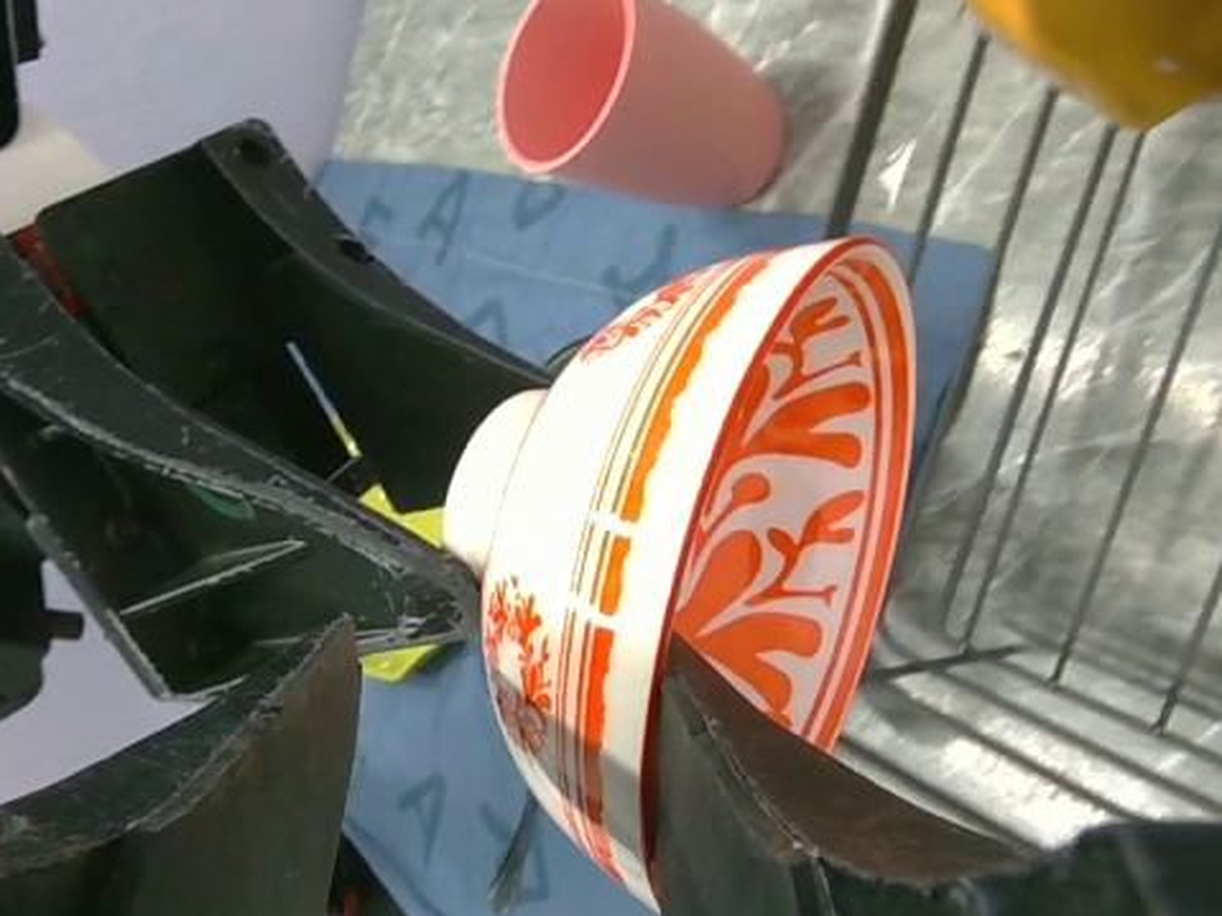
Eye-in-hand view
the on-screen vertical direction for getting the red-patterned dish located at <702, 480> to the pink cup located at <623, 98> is up
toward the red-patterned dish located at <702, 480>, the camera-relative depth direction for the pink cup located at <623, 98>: closer
